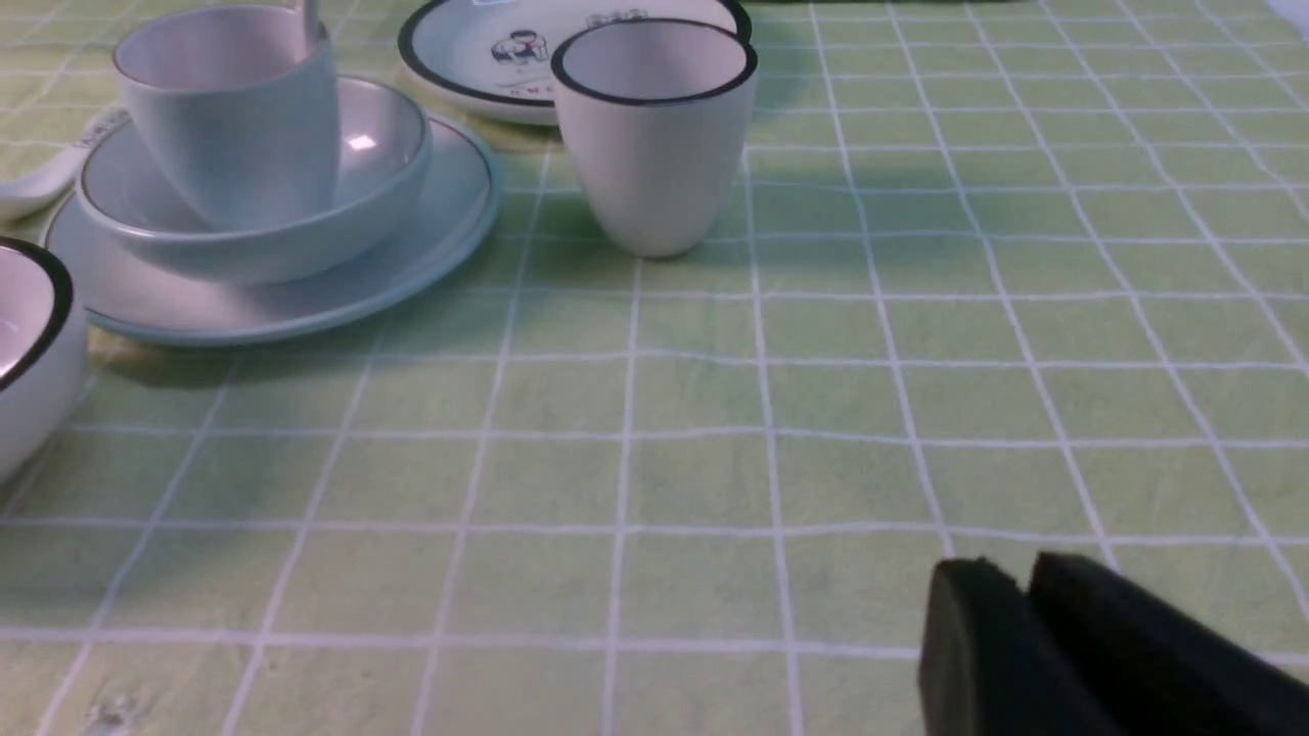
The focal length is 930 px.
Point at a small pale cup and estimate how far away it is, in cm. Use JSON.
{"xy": [657, 80], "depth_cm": 37.7}
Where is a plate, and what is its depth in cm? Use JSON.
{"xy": [479, 44], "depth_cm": 52.9}
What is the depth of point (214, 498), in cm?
29.4
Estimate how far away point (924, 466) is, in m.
0.299
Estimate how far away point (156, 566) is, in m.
0.275
